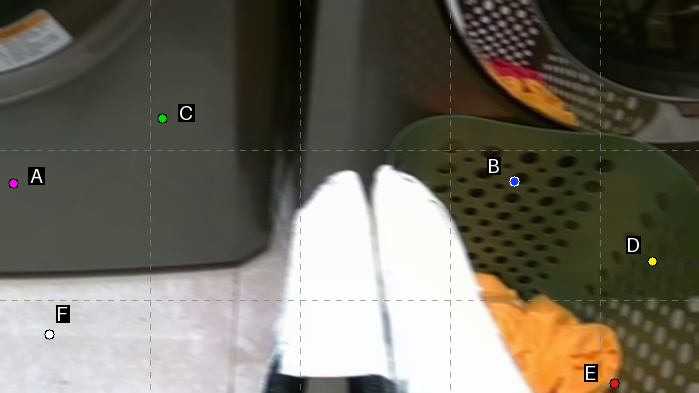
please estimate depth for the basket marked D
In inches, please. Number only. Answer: 27.7
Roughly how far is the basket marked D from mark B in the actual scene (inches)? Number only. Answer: 6.2
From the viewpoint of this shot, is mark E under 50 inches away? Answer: Yes.
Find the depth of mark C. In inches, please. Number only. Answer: 27.3
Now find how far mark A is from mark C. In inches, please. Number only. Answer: 7.4
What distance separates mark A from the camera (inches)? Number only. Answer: 28.7
